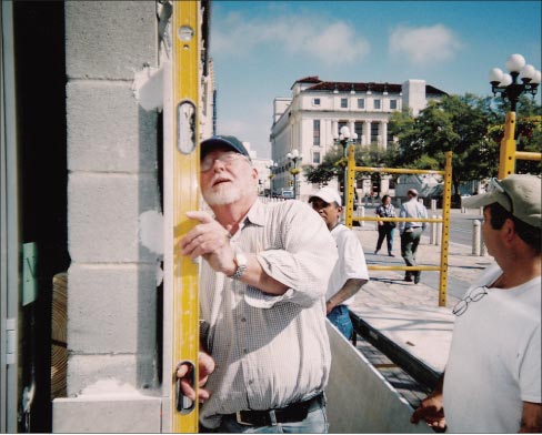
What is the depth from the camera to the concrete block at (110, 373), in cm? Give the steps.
Edges: (67, 374), (156, 374)
Actual size across the line of sight ≈ 31.2 cm
Size in the image = 156 − 67 = 89 px
Focal length ≈ 380 px
Distance from the camera = focal length × actual size ÷ size in the image = 380 × 31.2 ÷ 89 = 133.2 cm
